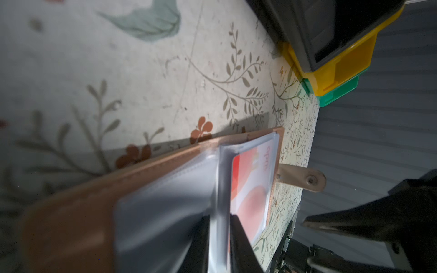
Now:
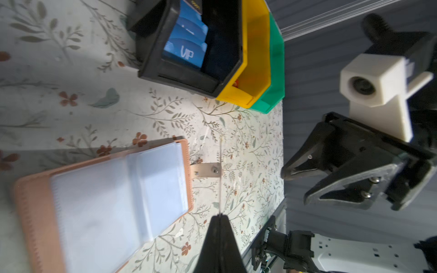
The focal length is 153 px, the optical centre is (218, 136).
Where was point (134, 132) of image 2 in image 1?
[196, 114]
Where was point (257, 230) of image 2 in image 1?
[280, 239]
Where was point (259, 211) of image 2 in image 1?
[285, 219]
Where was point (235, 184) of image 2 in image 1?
[277, 194]
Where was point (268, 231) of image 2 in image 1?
[288, 239]
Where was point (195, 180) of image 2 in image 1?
hidden
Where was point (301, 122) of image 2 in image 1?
[337, 121]
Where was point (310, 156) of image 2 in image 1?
moved
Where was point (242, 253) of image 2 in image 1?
[266, 269]
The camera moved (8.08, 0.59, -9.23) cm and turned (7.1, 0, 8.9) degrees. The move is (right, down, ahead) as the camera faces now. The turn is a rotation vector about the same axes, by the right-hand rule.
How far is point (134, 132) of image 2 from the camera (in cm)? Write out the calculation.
Match in image 1: (196, 114)
Lens distortion: small
With the camera's turn undone = (196, 114) rotated by (-7.1, 0, -8.9) degrees = (195, 137)
Parallax in x = 195 - 134 = 61 px
Pixels from centre = 195 - 218 = -23 px
Depth = (focal length * move right - pixels from centre * move ahead) / parallax = (153 * 8.08 - (-23) * (-9.23)) / 61 = (1236.24 - 212.29) / 61 = 1023.95 / 61 = 16.8 cm
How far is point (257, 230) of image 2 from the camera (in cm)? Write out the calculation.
Match in image 1: (280, 239)
Lens distortion: small, but non-square pixels can throw off triangulation
Estimated depth ≈ 44.3 cm
